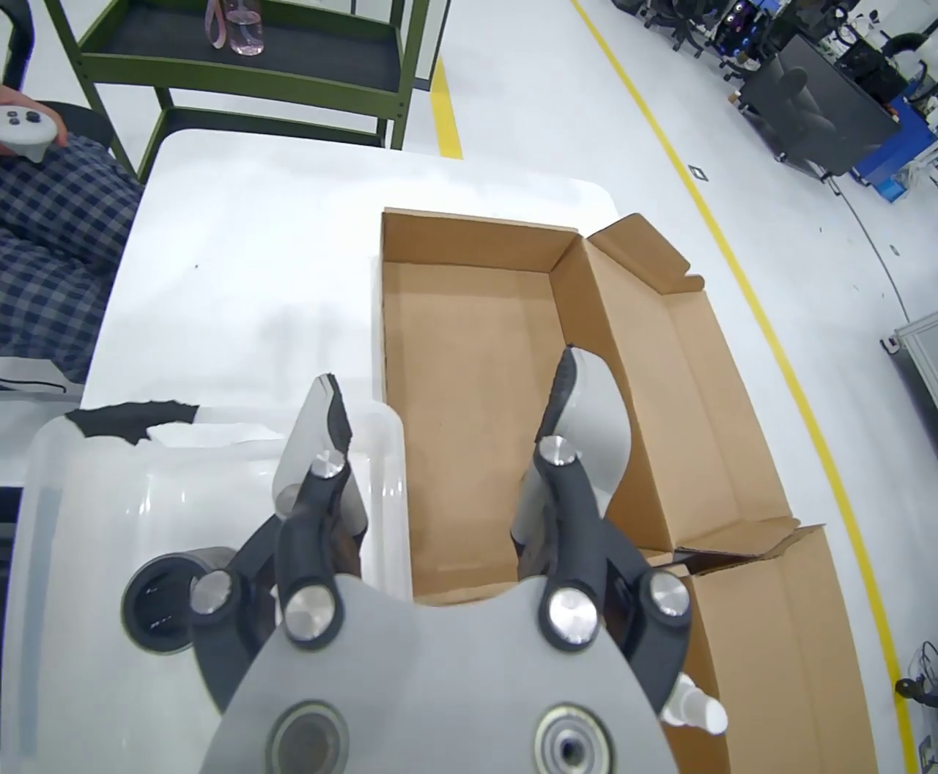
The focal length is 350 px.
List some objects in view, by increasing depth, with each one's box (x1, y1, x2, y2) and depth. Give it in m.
- open cardboard box: [382, 210, 875, 774], 0.381 m
- pink transparent water bottle: [221, 0, 264, 56], 0.701 m
- green metal cart: [45, 0, 429, 182], 0.790 m
- black office chair: [643, 0, 709, 58], 2.882 m

